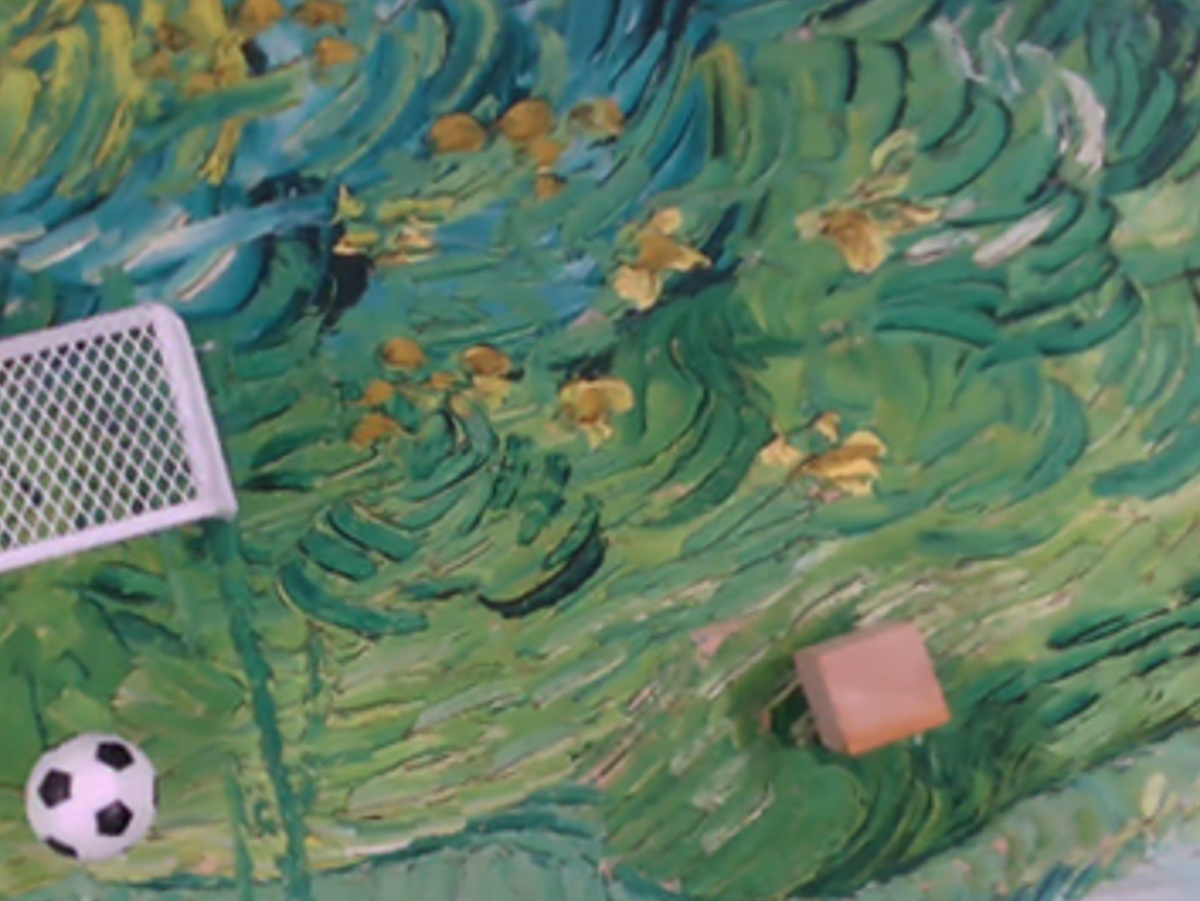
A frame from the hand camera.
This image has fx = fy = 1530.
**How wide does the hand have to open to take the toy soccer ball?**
About 34 millimeters

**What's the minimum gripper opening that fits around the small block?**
About 36 millimeters

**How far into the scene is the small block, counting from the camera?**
About 436 millimeters

